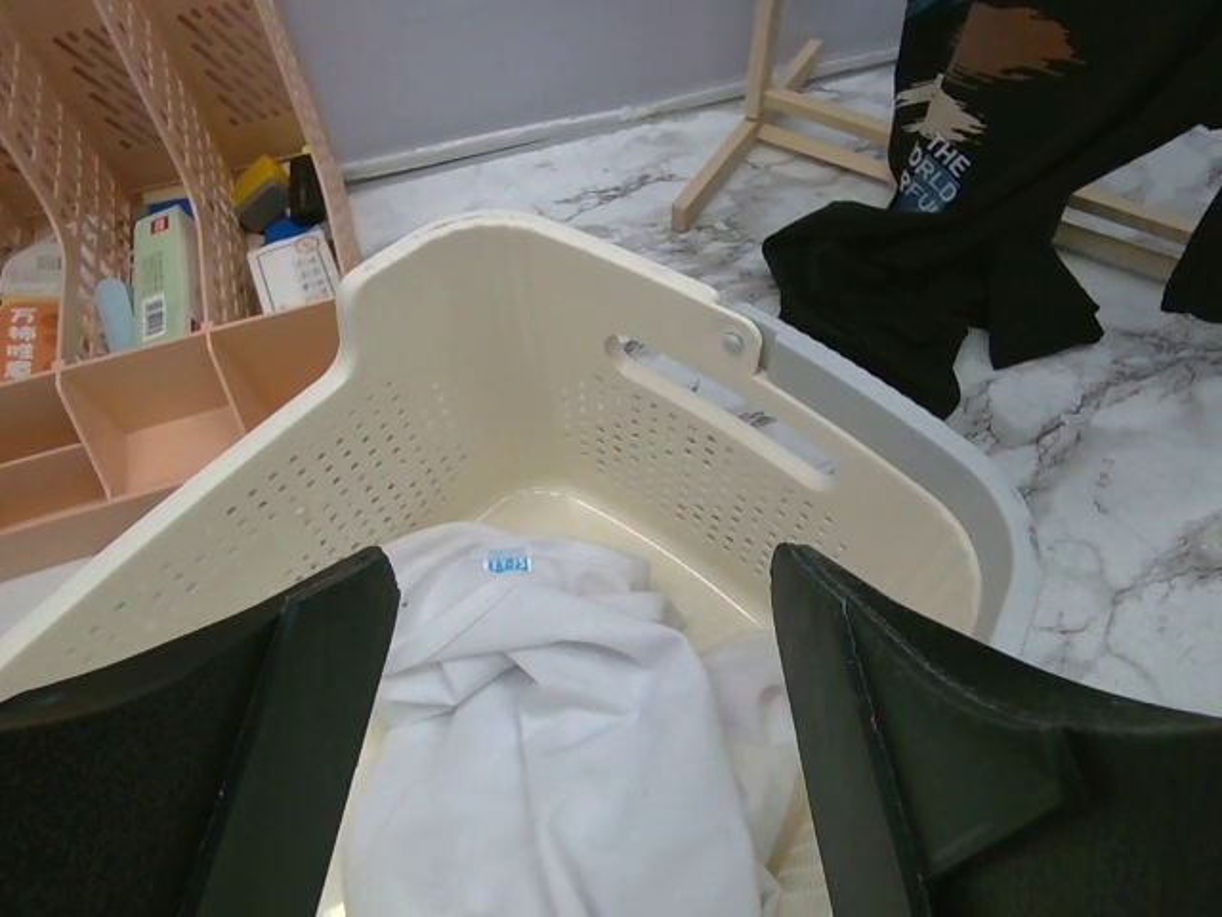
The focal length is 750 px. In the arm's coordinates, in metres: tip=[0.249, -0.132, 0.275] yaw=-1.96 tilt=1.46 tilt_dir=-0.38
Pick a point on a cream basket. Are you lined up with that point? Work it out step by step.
Cream basket: at (482, 396)
Spot straight below the gripper: (608, 776)
Gap right in the picture ~ -0.063 m
Gap up in the picture ~ 0.172 m
Picture right, in the arm's axes = (cos(yaw), sin(yaw)) = (cos(-1.96), sin(-1.96)) = (-0.379, -0.925)
Picture up, in the arm's axes = (-sin(yaw), cos(yaw)) = (0.925, -0.379)
Move = gap right * picture right + gap up * picture up = -0.063 * (-0.379, -0.925) + 0.172 * (0.925, -0.379) = (0.183, -0.007) m
New position = tip + move = (0.249, -0.132) + (0.183, -0.007) = (0.432, -0.139) m
Length of the move = sqrt(0.183**2 + (-0.007)**2) = 0.183 m
Lined up (within 0.02 m)? 0.183 >= 0.02, so no
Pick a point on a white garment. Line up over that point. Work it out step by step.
White garment: at (558, 778)
Spot straight below the gripper: (608, 776)
Gap right in the picture ~ -0.022 m
Gap up in the picture ~ 0.000 m
Picture right, in the arm's axes = (cos(yaw), sin(yaw)) = (cos(-1.96), sin(-1.96)) = (-0.379, -0.925)
Picture up, in the arm's axes = (-sin(yaw), cos(yaw)) = (0.925, -0.379)
Move = gap right * picture right + gap up * picture up = -0.022 * (-0.379, -0.925) + 0.000 * (0.925, -0.379) = (0.008, 0.020) m
New position = tip + move = (0.249, -0.132) + (0.008, 0.020) = (0.257, -0.112) m
Length of the move = sqrt(0.008**2 + 0.020**2) = 0.022 m
Already lined up (within 0.02 m)? 0.022 >= 0.02, so no
